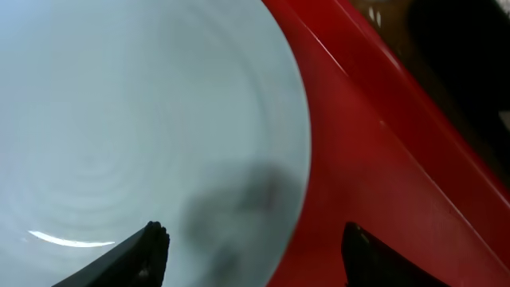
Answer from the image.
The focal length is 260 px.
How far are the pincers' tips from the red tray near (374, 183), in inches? 2.5 in.
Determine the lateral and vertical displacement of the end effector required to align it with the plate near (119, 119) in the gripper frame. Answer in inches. 2.3 in to the left, then 1.3 in up.
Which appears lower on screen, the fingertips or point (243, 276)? Point (243, 276).
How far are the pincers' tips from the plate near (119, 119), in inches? 3.0 in.
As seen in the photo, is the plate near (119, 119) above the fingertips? Yes.
